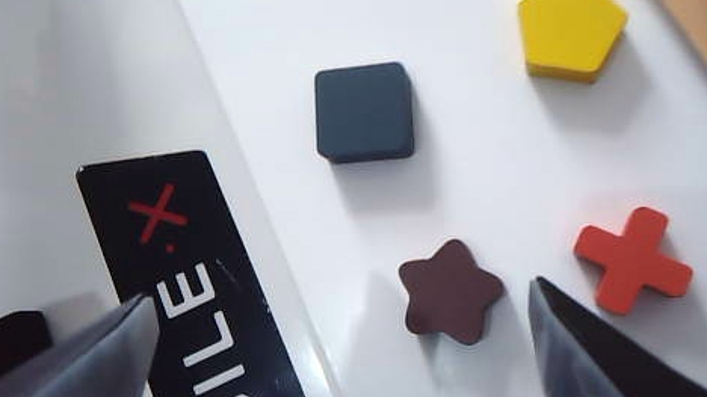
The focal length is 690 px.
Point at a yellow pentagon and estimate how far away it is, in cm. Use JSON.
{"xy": [571, 26], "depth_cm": 22.5}
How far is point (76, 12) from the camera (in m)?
0.34
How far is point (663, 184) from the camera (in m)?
0.22
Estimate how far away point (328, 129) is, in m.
0.24
